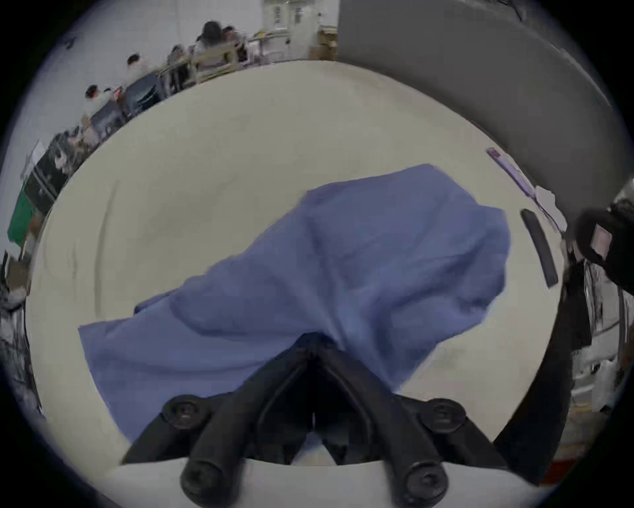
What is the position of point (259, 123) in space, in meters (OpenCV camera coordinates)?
(-0.105, -0.237, 0.274)

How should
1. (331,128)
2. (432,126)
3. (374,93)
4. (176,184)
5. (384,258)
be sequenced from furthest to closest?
1. (374,93)
2. (432,126)
3. (331,128)
4. (176,184)
5. (384,258)

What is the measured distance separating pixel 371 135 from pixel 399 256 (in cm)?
24.4

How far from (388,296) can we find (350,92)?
0.512m

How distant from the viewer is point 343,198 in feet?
0.430

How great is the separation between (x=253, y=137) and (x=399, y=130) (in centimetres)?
25.9

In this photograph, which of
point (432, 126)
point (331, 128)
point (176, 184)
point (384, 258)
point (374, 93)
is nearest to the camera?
point (384, 258)

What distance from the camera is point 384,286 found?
0.113 m

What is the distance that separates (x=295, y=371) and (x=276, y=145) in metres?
0.271

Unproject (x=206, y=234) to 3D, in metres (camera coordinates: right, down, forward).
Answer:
(-0.117, -0.022, 0.176)

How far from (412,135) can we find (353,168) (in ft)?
0.600

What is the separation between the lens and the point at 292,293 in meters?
0.112

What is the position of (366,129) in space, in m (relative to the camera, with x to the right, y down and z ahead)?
(0.083, -0.212, 0.266)

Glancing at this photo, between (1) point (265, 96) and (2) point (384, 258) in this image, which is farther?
(1) point (265, 96)

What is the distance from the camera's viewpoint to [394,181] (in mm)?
140

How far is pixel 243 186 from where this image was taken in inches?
7.98

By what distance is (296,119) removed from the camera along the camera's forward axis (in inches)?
10.92

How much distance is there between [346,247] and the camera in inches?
4.77

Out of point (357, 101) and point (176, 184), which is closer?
point (176, 184)

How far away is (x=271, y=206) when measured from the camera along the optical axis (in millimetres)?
189

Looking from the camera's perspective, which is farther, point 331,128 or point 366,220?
point 331,128

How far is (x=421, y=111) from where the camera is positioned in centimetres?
34.5

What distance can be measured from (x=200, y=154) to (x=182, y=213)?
122 mm
